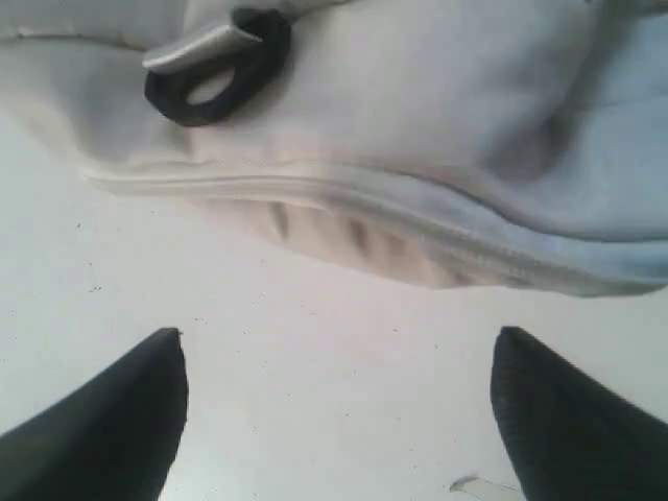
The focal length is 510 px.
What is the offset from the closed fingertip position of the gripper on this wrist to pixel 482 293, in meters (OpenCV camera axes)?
(0.071, 0.000, 0.130)

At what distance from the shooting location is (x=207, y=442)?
31.4 cm

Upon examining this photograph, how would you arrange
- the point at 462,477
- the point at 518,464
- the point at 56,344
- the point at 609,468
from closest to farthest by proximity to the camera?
the point at 609,468, the point at 518,464, the point at 462,477, the point at 56,344

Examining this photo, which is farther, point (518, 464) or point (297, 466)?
point (297, 466)

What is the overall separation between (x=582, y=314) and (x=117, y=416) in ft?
0.693

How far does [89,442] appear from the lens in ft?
0.250

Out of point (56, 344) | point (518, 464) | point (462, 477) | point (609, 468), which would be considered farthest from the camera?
point (56, 344)

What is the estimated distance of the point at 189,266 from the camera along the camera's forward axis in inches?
12.04

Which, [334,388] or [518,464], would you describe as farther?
[334,388]

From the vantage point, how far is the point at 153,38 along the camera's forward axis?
293 millimetres

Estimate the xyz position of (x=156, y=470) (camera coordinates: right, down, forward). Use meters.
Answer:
(-0.035, 0.048, 0.102)

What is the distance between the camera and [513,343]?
0.105 meters

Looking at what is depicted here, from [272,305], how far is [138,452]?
0.195m

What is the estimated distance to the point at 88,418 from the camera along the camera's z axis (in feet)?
0.261

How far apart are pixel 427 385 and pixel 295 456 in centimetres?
9.0

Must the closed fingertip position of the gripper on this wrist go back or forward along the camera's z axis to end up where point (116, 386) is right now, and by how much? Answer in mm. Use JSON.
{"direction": "back", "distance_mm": 30}

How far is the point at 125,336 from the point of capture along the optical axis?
328 mm

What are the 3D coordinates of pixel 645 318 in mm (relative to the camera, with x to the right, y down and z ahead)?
(136, 40, 226)

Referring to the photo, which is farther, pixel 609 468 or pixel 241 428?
pixel 241 428

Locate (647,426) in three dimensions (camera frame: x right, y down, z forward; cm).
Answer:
(4.7, 3.0, 7.7)

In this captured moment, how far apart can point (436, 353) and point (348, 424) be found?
65mm

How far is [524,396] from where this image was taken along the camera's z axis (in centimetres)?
10.2

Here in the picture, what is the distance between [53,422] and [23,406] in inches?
13.71

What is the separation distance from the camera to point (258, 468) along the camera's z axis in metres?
0.302

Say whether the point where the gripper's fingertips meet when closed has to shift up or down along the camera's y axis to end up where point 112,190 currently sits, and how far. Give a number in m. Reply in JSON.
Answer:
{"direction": "up", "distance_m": 0.054}

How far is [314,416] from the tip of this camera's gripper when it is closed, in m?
0.183
